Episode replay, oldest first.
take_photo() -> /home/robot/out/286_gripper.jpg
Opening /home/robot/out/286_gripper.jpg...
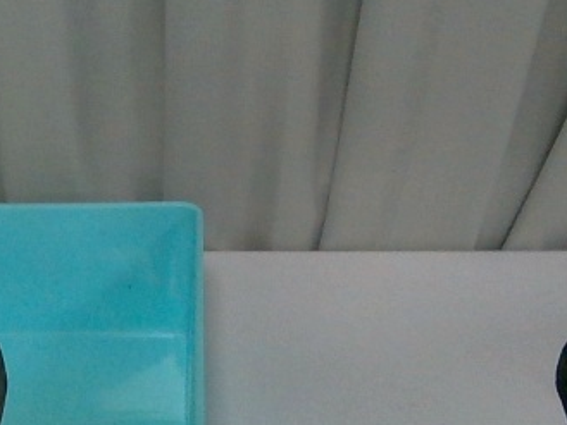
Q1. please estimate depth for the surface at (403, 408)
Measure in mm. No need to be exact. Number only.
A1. 443

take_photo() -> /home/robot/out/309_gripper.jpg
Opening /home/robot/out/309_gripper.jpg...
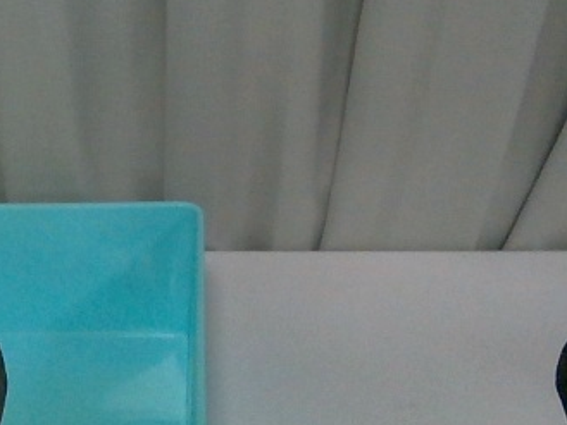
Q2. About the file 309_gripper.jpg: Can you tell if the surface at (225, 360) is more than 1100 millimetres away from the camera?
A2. No

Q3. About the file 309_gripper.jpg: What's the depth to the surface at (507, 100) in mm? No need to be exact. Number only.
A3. 510

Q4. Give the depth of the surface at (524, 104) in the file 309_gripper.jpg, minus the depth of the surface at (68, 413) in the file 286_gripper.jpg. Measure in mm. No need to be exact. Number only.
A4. 122

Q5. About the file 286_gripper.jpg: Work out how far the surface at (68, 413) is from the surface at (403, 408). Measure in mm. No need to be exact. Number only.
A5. 208

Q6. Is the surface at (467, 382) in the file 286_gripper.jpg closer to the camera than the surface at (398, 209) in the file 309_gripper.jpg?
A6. Yes

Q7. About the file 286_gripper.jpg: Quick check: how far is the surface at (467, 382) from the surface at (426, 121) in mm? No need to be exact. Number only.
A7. 184

